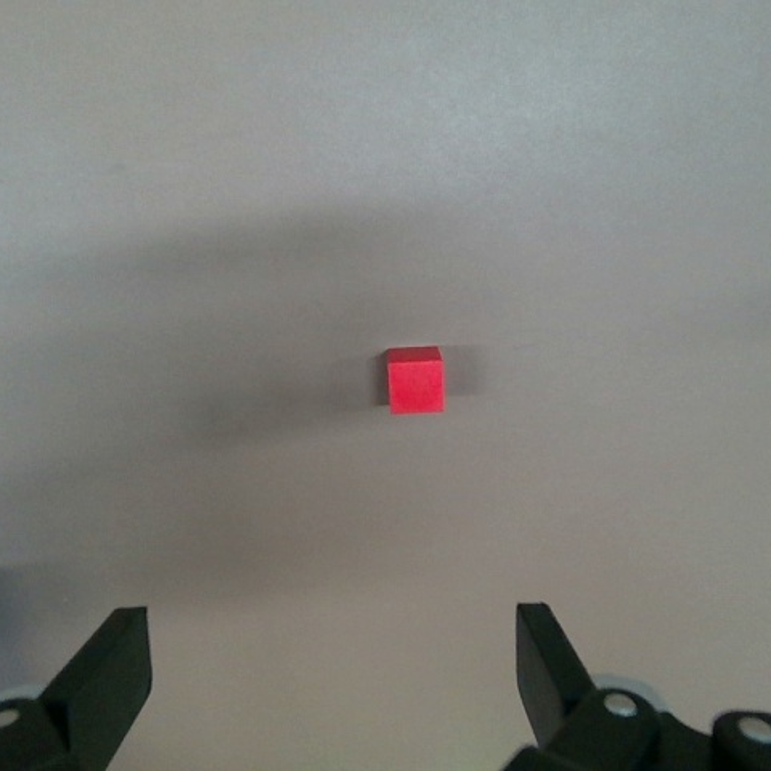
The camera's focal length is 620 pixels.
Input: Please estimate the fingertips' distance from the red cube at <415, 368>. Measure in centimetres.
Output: 24.9 cm
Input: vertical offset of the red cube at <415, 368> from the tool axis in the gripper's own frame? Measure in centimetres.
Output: up 4.4 cm
